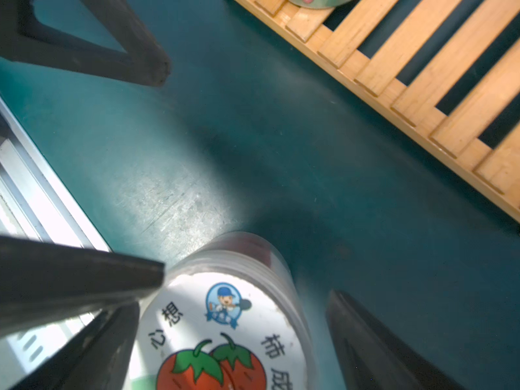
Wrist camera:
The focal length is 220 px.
The separation between the fingertips and the jar seen at column 222, row 337 measures 0.5 inches.
